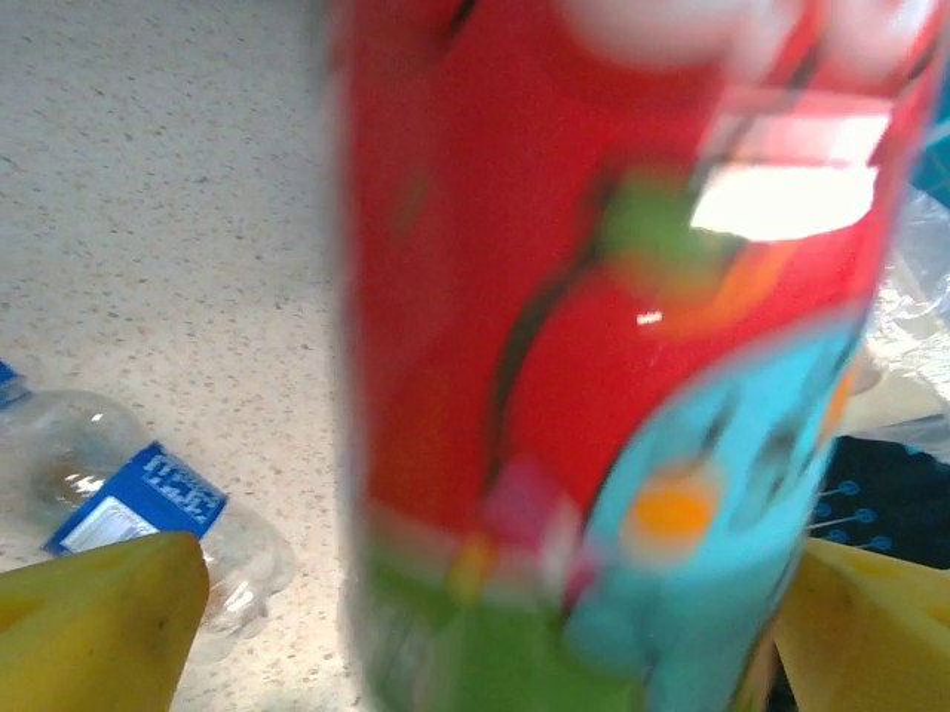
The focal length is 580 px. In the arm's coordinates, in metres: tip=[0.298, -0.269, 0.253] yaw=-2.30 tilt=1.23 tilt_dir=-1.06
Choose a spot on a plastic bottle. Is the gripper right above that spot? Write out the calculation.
Plastic bottle: at (91, 482)
Going straight down, the gripper lands at: (88, 683)
Error right in the image ≈ -0.035 m
Error up in the image ≈ 0.060 m
Image right, in the arm's axes = (cos(yaw), sin(yaw)) = (cos(-2.30), sin(-2.30)) = (-0.666, -0.746)
Image up, in the arm's axes = (-sin(yaw), cos(yaw)) = (0.746, -0.666)
Move = error right * image right + error up * image up = -0.035 * (-0.666, -0.746) + 0.060 * (0.746, -0.666) = (0.068, -0.014) m
Target = tip + move = (0.298, -0.269) + (0.068, -0.014) = (0.366, -0.283) m
Length of the move = sqrt(0.068^2 + (-0.014)^2) = 0.069 m
Lined up (within 0.02 m)? 0.069 >= 0.02, so no
